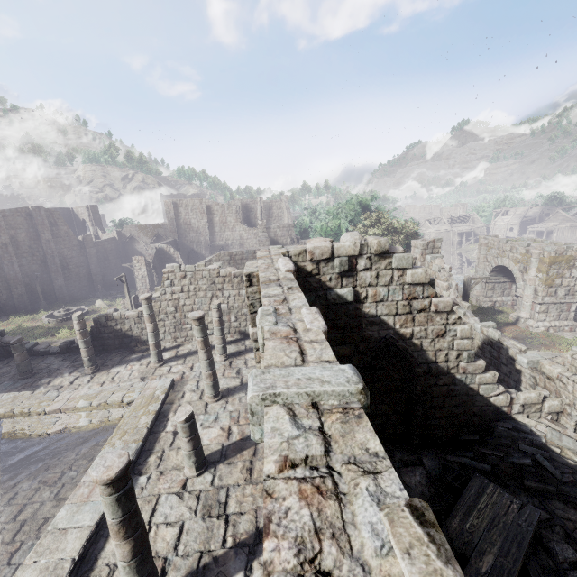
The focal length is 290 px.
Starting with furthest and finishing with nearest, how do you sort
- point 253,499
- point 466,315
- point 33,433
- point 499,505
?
point 466,315
point 33,433
point 253,499
point 499,505

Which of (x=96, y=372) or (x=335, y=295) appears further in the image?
(x=96, y=372)

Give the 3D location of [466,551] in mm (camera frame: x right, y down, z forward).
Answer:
(4017, 5928, 6508)

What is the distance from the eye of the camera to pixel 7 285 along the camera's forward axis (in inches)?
1310

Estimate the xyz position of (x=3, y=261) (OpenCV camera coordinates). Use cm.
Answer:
(-3214, -310, 3250)

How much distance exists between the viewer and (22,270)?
34406 mm

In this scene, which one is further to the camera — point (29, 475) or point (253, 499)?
point (29, 475)

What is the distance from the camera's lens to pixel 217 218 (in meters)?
46.8

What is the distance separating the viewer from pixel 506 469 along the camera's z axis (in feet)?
27.1

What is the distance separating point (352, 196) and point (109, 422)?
45988mm

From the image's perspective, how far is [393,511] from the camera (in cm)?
112

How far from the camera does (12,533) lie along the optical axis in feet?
26.0

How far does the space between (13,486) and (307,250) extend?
1210cm

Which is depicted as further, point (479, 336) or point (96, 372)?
point (96, 372)

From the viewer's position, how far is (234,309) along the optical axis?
1788 centimetres

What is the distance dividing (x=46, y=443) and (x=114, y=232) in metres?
40.5

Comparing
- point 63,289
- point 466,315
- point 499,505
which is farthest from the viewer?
point 63,289

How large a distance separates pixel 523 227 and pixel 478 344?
6975cm

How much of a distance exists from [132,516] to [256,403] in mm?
5378

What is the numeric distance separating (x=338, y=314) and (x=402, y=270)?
207 centimetres

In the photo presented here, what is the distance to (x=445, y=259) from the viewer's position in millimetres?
71625

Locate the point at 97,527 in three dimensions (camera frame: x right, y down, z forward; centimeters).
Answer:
(-499, 626, 754)

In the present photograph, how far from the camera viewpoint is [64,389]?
14.1 meters
